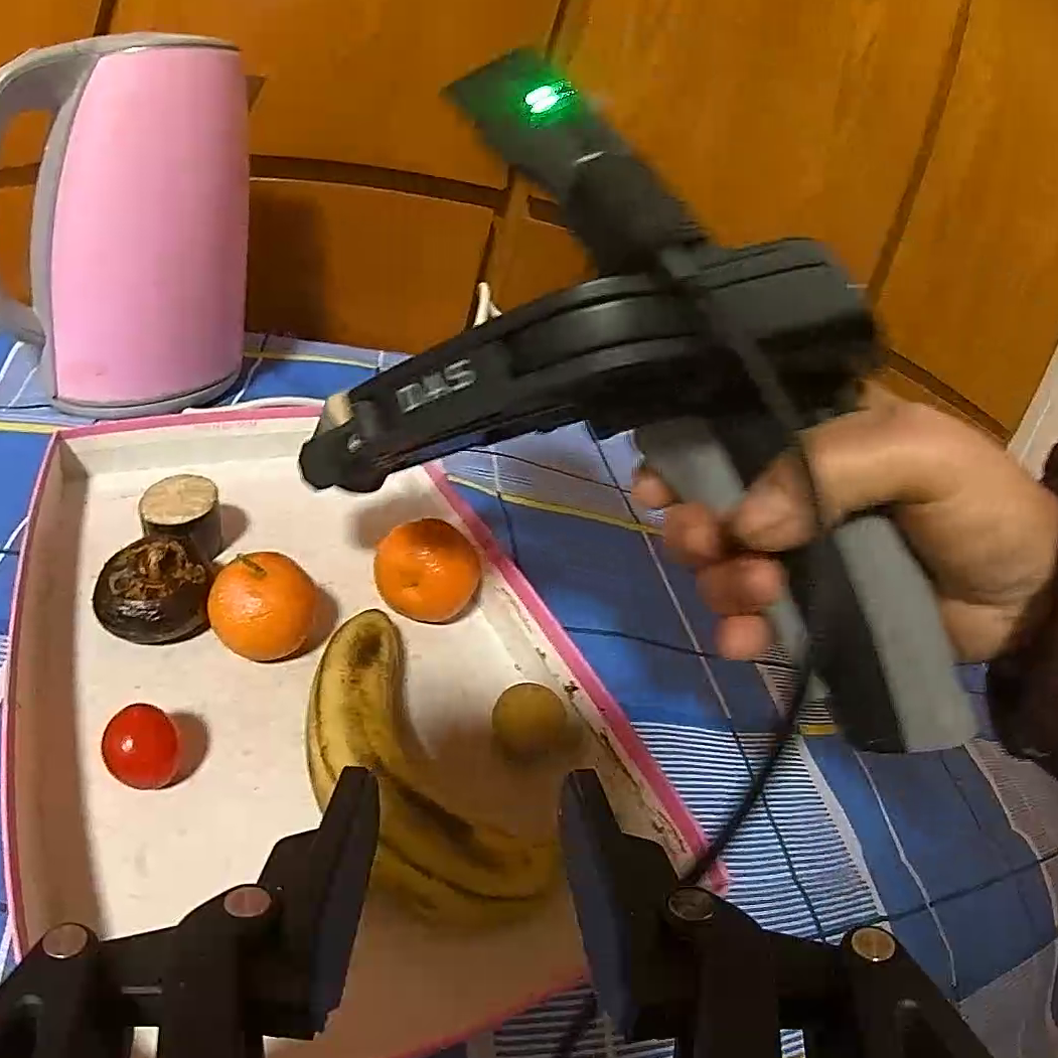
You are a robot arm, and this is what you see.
Q1. A robot computes the horizontal offset from the small round yellow fruit seen at column 529, row 717 to the pink kettle in image pixels, with x increasing rightward. Is that offset negative or positive?
A1. Negative.

Q2. With a dark bar growing down from the image's top, would the banana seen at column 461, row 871 stay uncovered longer than the pink kettle?
A2. Yes.

Q3. If a text caption were centered exactly between the banana and the small red fruit seen at column 143, row 739, on which side of the caption would the small red fruit seen at column 143, row 739 be: left or right?
A3. Left.

Q4. Suppose the picture is spun 180°: on which side of the pink kettle does the banana land, right or left?
A4. Left.

Q5. Would a depth camera at this viewpoint give the pink kettle a greater depth reading than the small red fruit seen at column 143, row 739?
A5. Yes.

